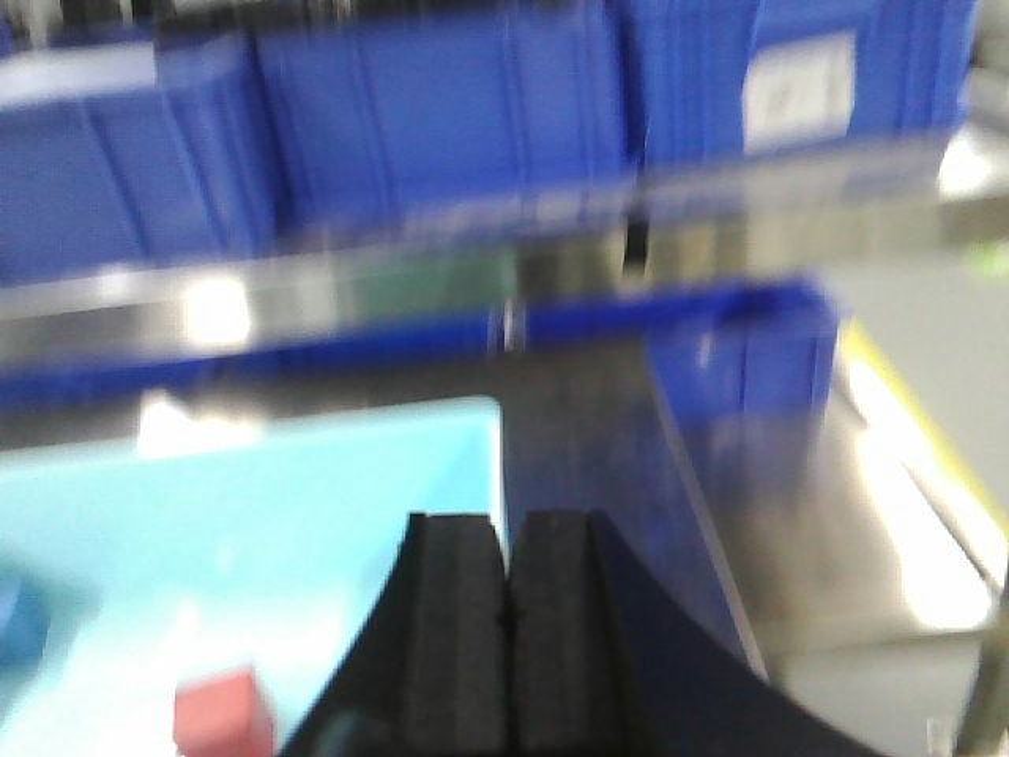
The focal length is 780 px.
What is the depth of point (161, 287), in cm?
61.9
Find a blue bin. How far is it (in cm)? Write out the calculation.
Pixel: (404, 114)
Opposite edges: (279, 133), (622, 91)
Size in pixels = √((622 - 279)² + (133 - 91)²) = 346 px
Actual size ≈ 32.3 cm
Depth = focal length · actual size / size in pixels = 780 · 32.3 / 346 = 72.8 cm
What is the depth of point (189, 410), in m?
0.651
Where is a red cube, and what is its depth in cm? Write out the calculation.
Pixel: (223, 713)
Opposite edges: (175, 712), (270, 712)
Size in pixels = 270 - 175 = 95 px
Actual size ≈ 4.0 cm
Depth = focal length · actual size / size in pixels = 780 · 4.0 / 95 = 32.8 cm
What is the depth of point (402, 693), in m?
0.079
